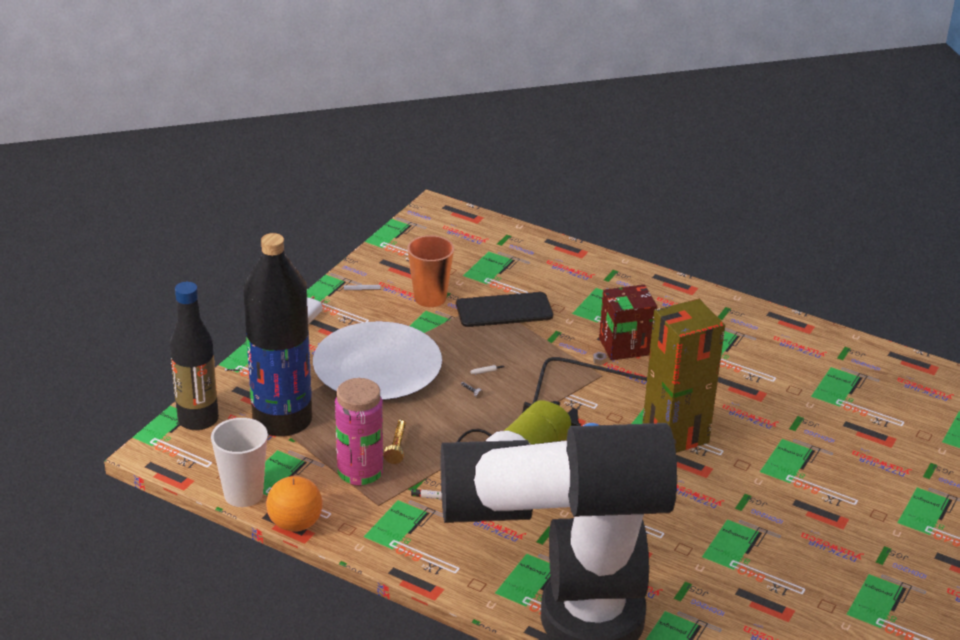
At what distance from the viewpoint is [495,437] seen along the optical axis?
2.174 metres

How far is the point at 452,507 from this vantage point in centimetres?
209.6

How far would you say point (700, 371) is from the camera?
2345 millimetres

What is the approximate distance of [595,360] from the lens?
258.4 cm

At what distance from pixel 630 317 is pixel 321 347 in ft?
1.557

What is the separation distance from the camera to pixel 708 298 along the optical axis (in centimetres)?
274.0

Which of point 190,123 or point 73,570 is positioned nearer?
point 73,570

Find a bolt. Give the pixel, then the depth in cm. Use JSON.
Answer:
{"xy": [395, 450], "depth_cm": 236.5}

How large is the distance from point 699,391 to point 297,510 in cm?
59.0

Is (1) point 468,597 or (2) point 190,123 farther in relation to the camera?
(2) point 190,123

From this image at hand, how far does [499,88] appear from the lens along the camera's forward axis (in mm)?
5257

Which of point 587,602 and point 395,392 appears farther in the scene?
point 395,392

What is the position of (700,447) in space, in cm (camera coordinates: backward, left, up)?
(-243.2, -32.0, -18.5)

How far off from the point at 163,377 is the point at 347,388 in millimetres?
1847

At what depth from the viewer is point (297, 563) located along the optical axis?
3.528 meters

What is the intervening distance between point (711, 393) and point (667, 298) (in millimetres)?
383

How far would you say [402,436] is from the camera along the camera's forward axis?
2.411m

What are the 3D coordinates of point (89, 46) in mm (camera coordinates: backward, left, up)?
(-4812, 1121, 785)
